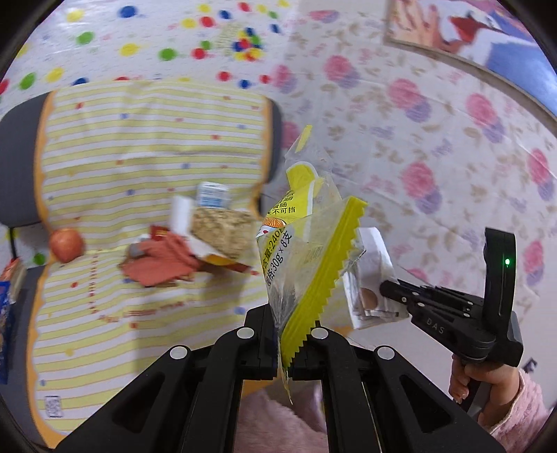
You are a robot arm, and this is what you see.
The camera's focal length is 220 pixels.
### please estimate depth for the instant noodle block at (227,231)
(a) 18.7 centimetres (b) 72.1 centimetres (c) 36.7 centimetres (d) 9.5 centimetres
(c) 36.7 centimetres

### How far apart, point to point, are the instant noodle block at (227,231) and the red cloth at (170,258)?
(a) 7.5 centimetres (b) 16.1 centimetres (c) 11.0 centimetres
(c) 11.0 centimetres

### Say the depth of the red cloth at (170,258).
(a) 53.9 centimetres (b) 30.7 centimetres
(b) 30.7 centimetres

